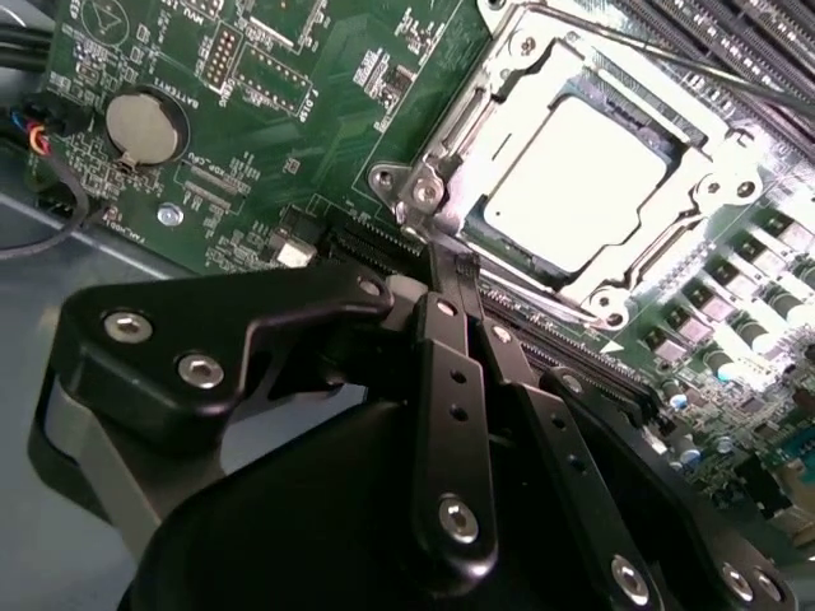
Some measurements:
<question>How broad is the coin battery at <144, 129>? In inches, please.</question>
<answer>About 0.9 in, judging by the image.</answer>
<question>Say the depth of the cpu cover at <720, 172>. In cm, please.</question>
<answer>Depth: 14.4 cm.</answer>
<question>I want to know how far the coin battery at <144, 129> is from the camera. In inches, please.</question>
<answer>The depth is 5.6 in.</answer>
